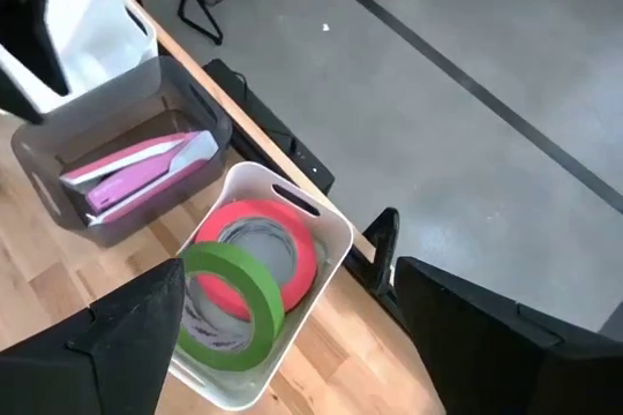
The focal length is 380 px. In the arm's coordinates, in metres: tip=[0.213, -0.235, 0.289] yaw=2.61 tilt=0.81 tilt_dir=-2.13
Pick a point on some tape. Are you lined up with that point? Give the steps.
Tape: pixel (253, 283)
Going straight down, the gripper lands at: (265, 349)
Gap right in the image ≈ -0.012 m
Gap up in the image ≈ 0.048 m
Image right, in the arm's axes = (cos(yaw), sin(yaw)) = (cos(2.61), sin(2.61)) = (-0.862, 0.507)
Image up, in the arm's axes = (-sin(yaw), cos(yaw)) = (-0.507, -0.862)
Move = gap right · image right + gap up · image up = -0.012 · (-0.862, 0.507) + 0.048 · (-0.507, -0.862) = (-0.014, -0.047) m
New position = tip + move = (0.213, -0.235) + (-0.014, -0.047) = (0.199, -0.282) m
Distance to move = √((-0.014)² + (-0.047)²) = 0.049 m
Lined up (within 0.02 m)? 0.049 ≥ 0.02, so no
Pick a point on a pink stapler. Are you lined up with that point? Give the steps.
Pink stapler: pixel (144, 170)
Going straight down, the gripper lands at: (265, 349)
Gap right in the image ≈ -0.134 m
Gap up in the image ≈ 0.190 m
Image right, in the arm's axes = (cos(yaw), sin(yaw)) = (cos(2.61), sin(2.61)) = (-0.862, 0.507)
Image up, in the arm's axes = (-sin(yaw), cos(yaw)) = (-0.507, -0.862)
Move = gap right · image right + gap up · image up = -0.134 · (-0.862, 0.507) + 0.190 · (-0.507, -0.862) = (0.019, -0.232) m
New position = tip + move = (0.213, -0.235) + (0.019, -0.232) = (0.232, -0.467) m
Distance to move = √(0.019² + (-0.232)²) = 0.233 m
Lined up (within 0.02 m)? 0.233 ≥ 0.02, so no
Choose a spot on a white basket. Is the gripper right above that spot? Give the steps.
White basket: pixel (329, 225)
Going straight down, the gripper lands at: (265, 349)
Gap right in the image ≈ 0.063 m
Gap up in the image ≈ 0.116 m
Image right, in the arm's axes = (cos(yaw), sin(yaw)) = (cos(2.61), sin(2.61)) = (-0.862, 0.507)
Image up, in the arm's axes = (-sin(yaw), cos(yaw)) = (-0.507, -0.862)
Move = gap right · image right + gap up · image up = 0.063 · (-0.862, 0.507) + 0.116 · (-0.507, -0.862) = (-0.113, -0.068) m
New position = tip + move = (0.213, -0.235) + (-0.113, -0.068) = (0.100, -0.303) m
Distance to move = √((-0.113)² + (-0.068)²) = 0.132 m
Lined up (within 0.02 m)? 0.132 ≥ 0.02, so no
